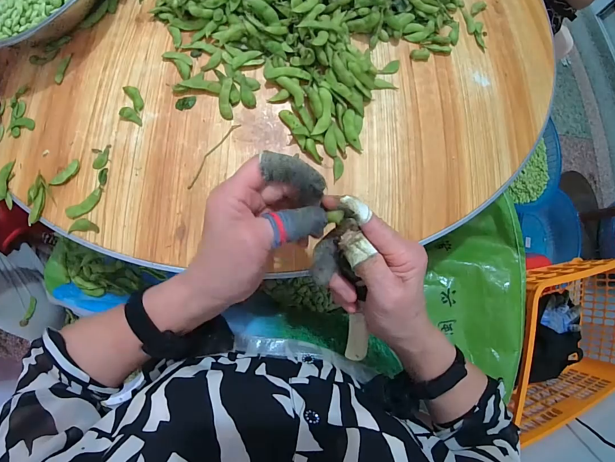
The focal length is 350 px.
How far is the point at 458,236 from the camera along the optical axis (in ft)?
1.794

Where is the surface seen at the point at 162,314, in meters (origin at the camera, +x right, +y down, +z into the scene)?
(-0.111, 0.067, 0.247)

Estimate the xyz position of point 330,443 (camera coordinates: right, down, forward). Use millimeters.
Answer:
(21, 140, 199)

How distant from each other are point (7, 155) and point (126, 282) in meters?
0.251

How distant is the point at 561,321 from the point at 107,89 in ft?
3.078

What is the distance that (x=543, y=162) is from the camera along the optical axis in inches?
32.94

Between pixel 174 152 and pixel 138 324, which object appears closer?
pixel 138 324

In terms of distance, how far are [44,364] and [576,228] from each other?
147.0cm

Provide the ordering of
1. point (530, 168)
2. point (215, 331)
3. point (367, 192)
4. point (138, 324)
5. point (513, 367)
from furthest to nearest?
point (530, 168), point (513, 367), point (367, 192), point (215, 331), point (138, 324)

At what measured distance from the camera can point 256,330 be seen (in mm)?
361

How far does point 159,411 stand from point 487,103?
1.636 ft

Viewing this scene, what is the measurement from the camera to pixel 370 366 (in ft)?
1.236

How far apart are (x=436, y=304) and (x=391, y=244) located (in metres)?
0.315

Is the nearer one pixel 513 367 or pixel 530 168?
pixel 513 367

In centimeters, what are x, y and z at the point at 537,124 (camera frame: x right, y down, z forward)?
(35.1, -14.5, 41.6)

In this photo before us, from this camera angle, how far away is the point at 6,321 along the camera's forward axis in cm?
46.6

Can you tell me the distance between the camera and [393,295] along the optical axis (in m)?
0.259

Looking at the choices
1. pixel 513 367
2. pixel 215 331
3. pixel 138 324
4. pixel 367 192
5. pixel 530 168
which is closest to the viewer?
pixel 138 324

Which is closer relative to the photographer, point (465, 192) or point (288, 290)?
point (465, 192)

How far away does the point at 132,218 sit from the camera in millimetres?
329

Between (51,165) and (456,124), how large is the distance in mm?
499

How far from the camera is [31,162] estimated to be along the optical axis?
0.314m

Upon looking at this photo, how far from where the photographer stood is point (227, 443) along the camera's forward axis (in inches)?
7.16
